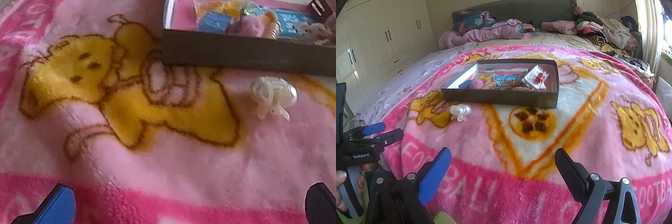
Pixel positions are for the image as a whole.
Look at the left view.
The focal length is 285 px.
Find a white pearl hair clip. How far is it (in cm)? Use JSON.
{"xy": [273, 96], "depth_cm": 22.2}
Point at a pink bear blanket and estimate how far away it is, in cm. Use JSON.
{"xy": [189, 166], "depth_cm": 20.5}
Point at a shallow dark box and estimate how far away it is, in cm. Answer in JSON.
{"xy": [281, 58], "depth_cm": 27.3}
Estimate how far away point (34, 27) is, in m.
0.336
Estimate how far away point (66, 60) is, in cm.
28.4
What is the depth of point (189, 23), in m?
0.344
